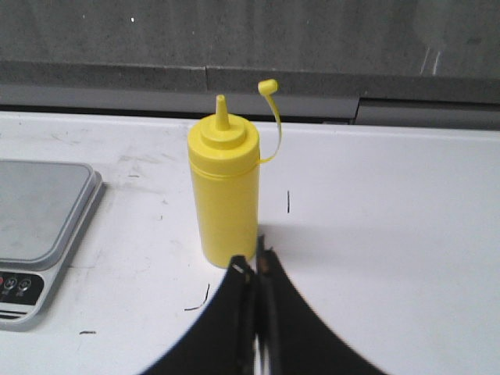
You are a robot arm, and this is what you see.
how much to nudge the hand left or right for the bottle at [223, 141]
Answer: Left: 0.9 inches.
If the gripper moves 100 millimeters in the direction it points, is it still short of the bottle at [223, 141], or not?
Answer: Yes.
